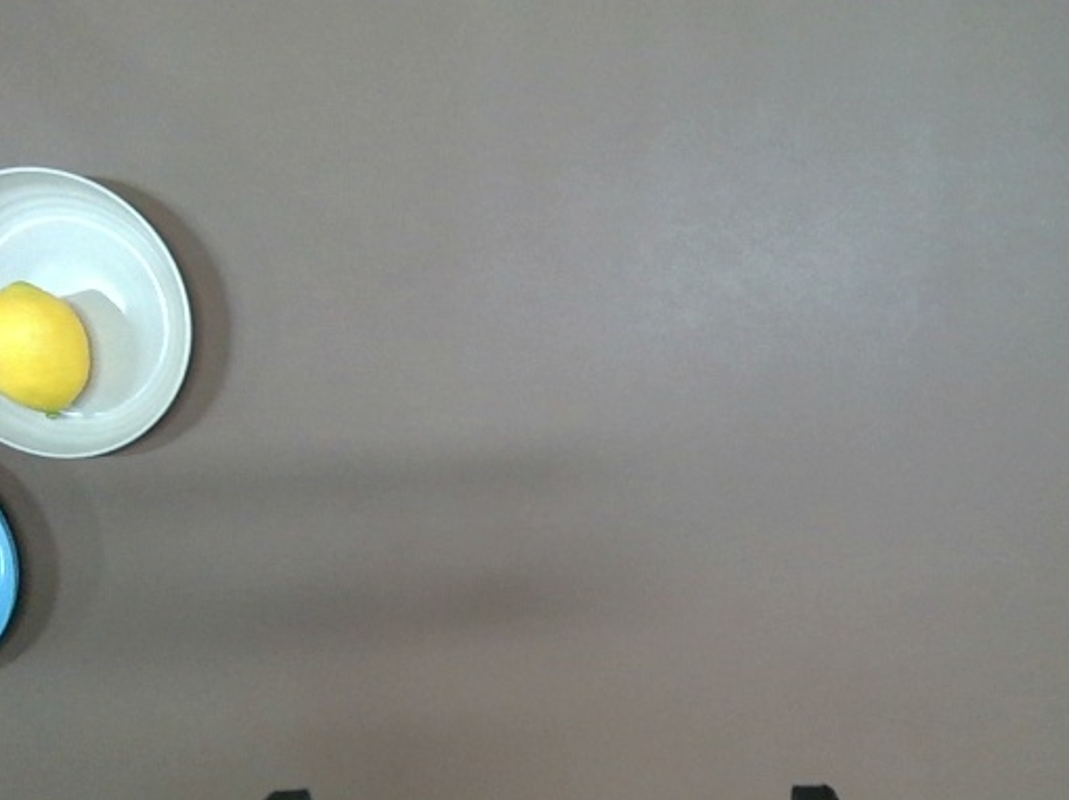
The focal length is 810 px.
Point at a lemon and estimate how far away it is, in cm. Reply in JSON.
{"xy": [28, 338], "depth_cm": 52.4}
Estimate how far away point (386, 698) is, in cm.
62.6
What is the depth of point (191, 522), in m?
0.606
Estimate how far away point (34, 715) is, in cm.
63.4
